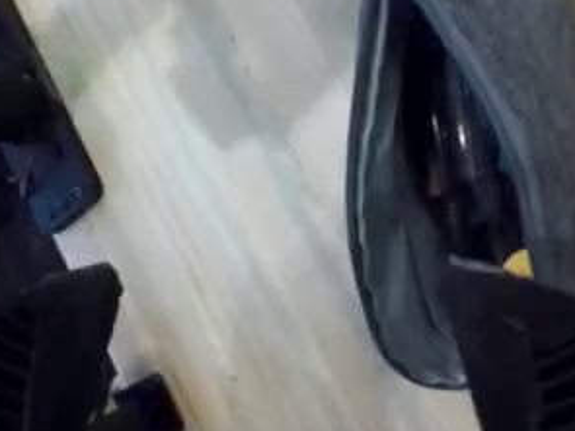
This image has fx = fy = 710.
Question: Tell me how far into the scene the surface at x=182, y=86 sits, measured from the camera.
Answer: 45.6 cm

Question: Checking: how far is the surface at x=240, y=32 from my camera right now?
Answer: 42.6 cm

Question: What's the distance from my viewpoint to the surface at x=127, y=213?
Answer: 49.8 cm

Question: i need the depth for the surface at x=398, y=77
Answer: 29.9 cm

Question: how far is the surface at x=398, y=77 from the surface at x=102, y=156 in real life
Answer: 27.1 cm

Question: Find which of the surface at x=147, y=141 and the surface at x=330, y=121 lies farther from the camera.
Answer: The surface at x=147, y=141

